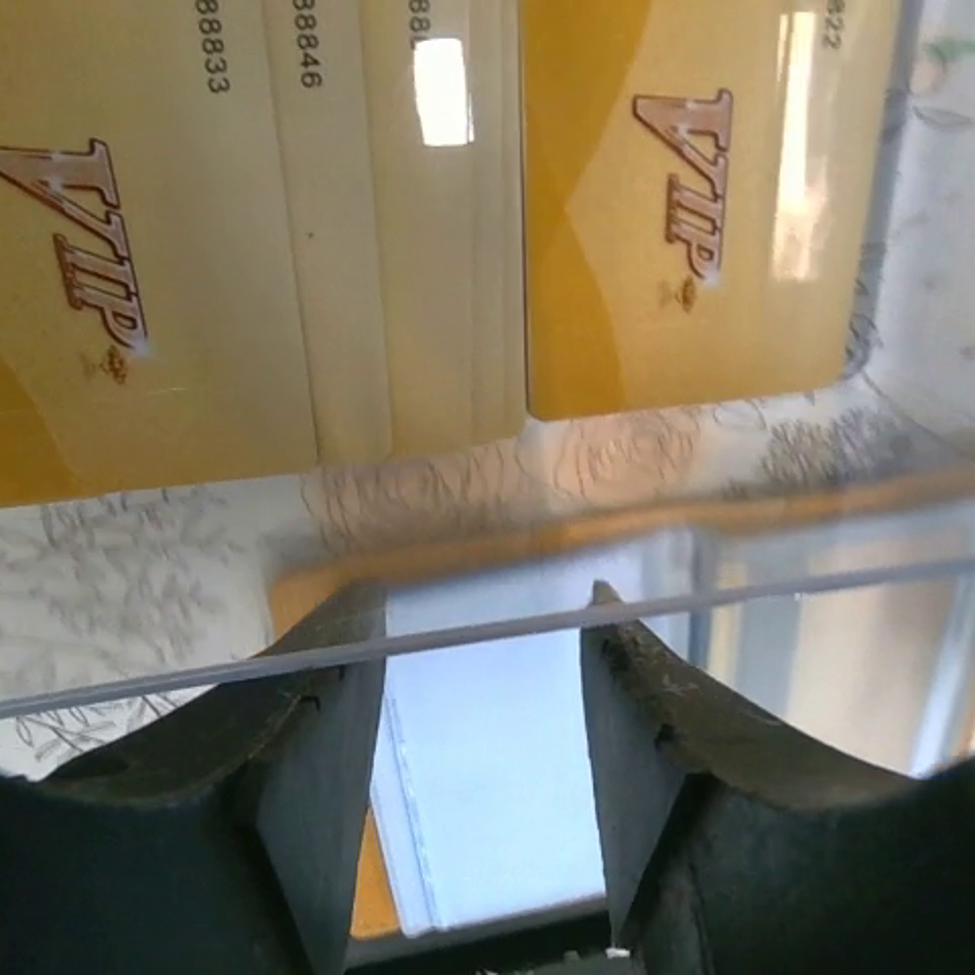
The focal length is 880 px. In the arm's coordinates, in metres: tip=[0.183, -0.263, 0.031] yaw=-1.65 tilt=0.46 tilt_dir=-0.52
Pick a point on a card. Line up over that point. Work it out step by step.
Card: at (53, 126)
Spot straight below the gripper: (456, 542)
Gap right in the picture ≈ -0.055 m
Gap up in the picture ≈ 0.076 m
Picture right, in the arm's axes = (cos(yaw), sin(yaw)) = (cos(-1.65), sin(-1.65)) = (-0.079, -0.997)
Picture up, in the arm's axes = (-sin(yaw), cos(yaw)) = (0.997, -0.079)
Move = gap right · picture right + gap up · picture up = -0.055 · (-0.079, -0.997) + 0.076 · (0.997, -0.079) = (0.080, 0.049) m
Target = tip + move = (0.183, -0.263) + (0.080, 0.049) = (0.263, -0.214) m
Length of the move = √(0.080² + 0.049²) = 0.094 m
Lined up before the move (within 0.02 m)? 0.094 ≥ 0.02, so no
